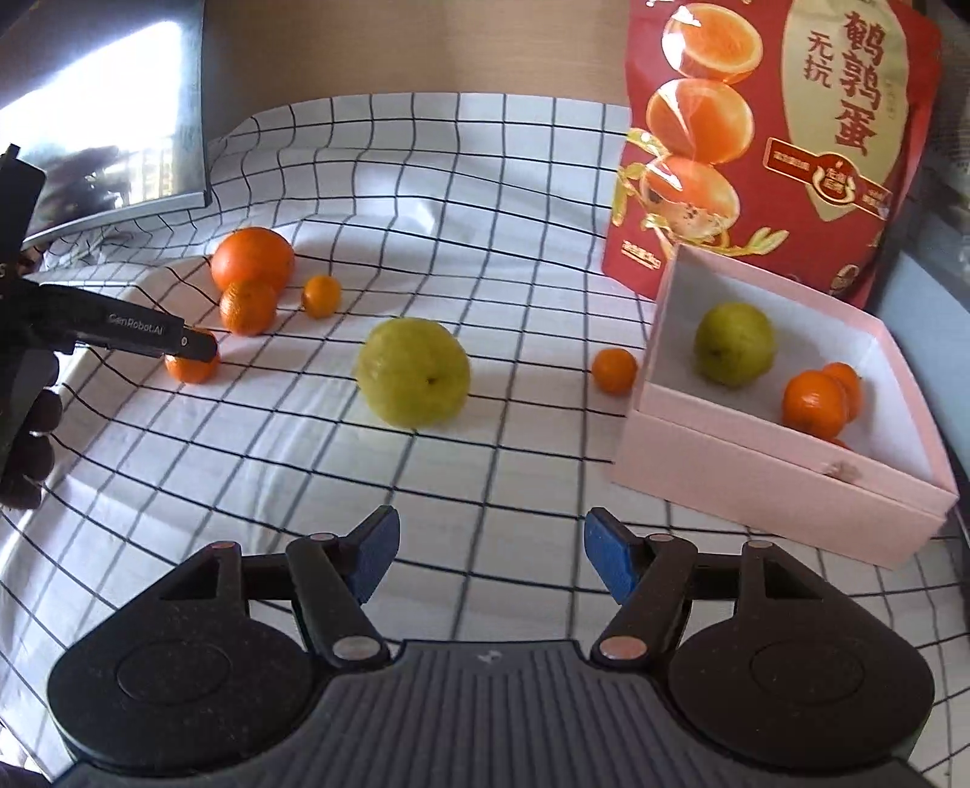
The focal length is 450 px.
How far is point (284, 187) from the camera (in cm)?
40.0
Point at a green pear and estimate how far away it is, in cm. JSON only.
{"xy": [735, 344], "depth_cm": 25.5}
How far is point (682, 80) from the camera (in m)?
0.25
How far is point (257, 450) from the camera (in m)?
0.24
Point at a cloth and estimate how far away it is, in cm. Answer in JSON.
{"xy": [454, 200], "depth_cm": 37.8}
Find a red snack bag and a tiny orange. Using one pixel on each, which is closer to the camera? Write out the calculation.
Red snack bag: pixel (782, 140), depth ~ 23.6 cm
Tiny orange: pixel (613, 371), depth ~ 27.0 cm
Compare the depths: 23.6 < 27.0
Closer: red snack bag
